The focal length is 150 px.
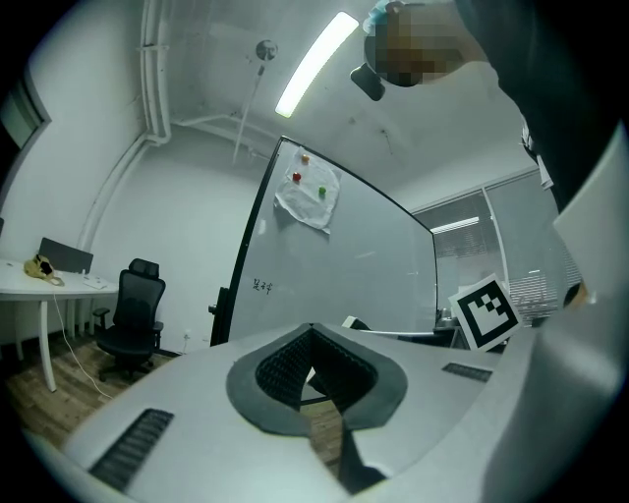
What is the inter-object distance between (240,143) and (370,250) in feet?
9.458

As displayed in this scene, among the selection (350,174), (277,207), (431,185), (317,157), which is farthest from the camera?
(431,185)

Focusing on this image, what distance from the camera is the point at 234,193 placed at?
79.85 inches

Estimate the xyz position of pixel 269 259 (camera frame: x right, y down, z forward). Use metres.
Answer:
(-0.114, 0.022, 0.381)

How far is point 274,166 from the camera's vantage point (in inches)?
17.42

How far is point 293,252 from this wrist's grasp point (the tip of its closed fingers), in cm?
31.6

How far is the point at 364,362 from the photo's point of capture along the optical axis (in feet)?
0.183

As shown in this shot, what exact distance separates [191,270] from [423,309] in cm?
229.7

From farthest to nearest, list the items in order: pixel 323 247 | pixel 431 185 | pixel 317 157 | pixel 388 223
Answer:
pixel 431 185 > pixel 388 223 > pixel 317 157 > pixel 323 247

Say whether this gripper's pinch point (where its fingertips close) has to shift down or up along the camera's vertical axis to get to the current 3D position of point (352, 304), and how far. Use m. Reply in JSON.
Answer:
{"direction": "down", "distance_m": 0.125}

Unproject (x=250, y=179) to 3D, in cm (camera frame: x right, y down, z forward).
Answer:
(-104.6, -120.7, 221.4)

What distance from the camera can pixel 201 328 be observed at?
144.7 cm

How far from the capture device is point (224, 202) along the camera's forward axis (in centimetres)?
192.4

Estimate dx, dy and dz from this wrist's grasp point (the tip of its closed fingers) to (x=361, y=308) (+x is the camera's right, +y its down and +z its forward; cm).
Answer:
(16.2, 15.0, 38.1)

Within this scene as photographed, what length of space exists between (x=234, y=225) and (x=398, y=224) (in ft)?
6.605

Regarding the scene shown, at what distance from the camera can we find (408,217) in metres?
0.798

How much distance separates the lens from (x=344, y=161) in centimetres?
265.6

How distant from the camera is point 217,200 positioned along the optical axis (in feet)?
6.131

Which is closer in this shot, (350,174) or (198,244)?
(350,174)

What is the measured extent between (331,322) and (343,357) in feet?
1.293

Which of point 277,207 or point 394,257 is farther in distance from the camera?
point 394,257

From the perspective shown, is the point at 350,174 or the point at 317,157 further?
the point at 350,174

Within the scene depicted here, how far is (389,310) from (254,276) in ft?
1.800

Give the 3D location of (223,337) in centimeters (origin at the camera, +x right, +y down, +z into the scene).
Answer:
(-20.7, 19.9, 28.5)

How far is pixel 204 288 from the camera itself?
158.2cm

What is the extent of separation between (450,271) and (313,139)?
286.7 centimetres

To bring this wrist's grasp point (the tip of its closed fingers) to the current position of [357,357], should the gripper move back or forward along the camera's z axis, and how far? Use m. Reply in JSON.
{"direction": "back", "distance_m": 0.050}
